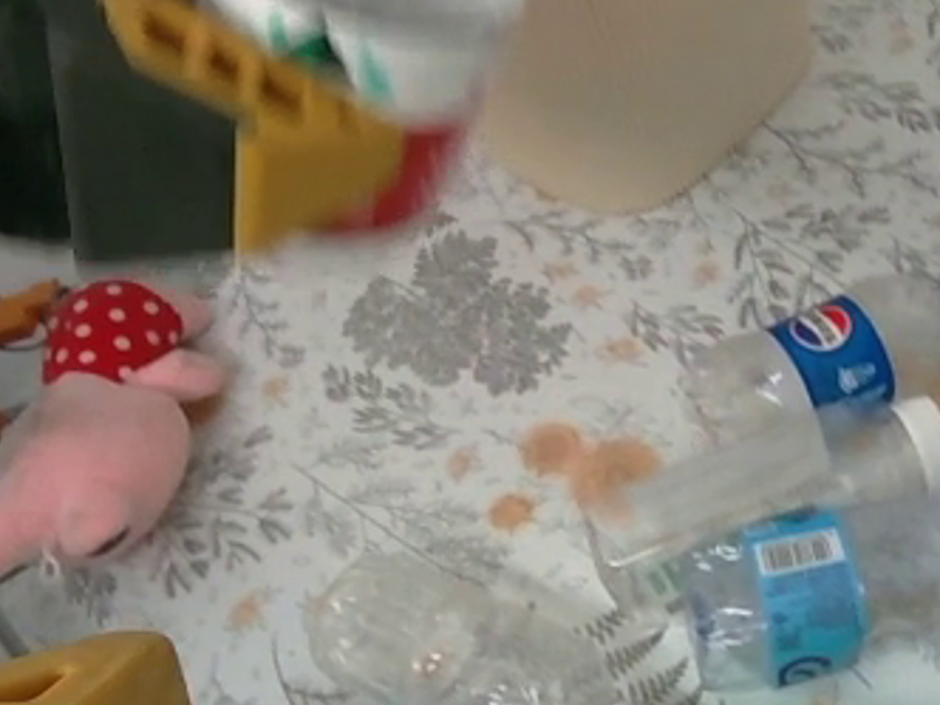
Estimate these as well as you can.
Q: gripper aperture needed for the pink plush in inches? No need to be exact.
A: 4 in.
